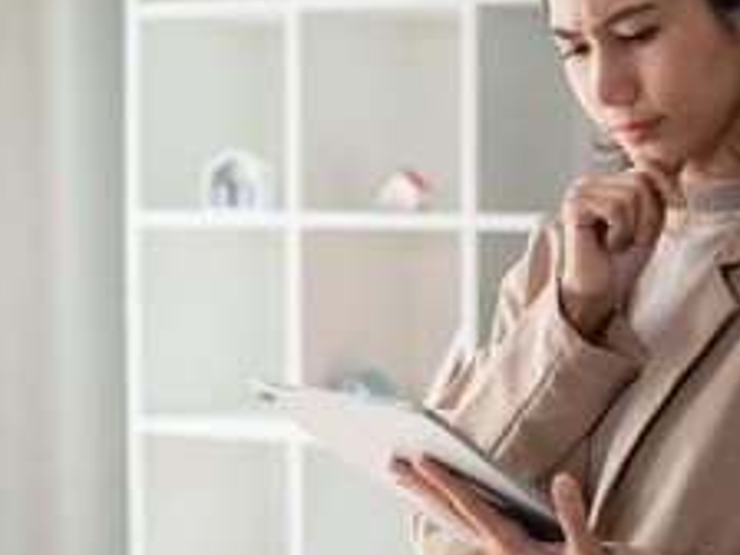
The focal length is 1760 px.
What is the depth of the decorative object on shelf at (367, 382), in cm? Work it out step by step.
Opposite edges: (326, 380), (397, 390)
Real size ≈ 13.9 cm
Size in the image = √((397 − 326)² + (390 − 380)²) = 72 px
Depth = focal length × real size ÷ size in the image = 1760 × 13.9 ÷ 72 = 339.8 cm
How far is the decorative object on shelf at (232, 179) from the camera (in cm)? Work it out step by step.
Opposite edges: (200, 185), (274, 185)
Real size ≈ 14.3 cm
Size in the image = 274 − 200 = 74 px
Depth = focal length × real size ÷ size in the image = 1760 × 14.3 ÷ 74 = 340.1 cm
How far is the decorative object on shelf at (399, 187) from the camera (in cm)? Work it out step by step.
Opposite edges: (376, 190), (432, 190)
Real size ≈ 10.6 cm
Size in the image = 432 − 376 = 56 px
Depth = focal length × real size ÷ size in the image = 1760 × 10.6 ÷ 56 = 333.1 cm
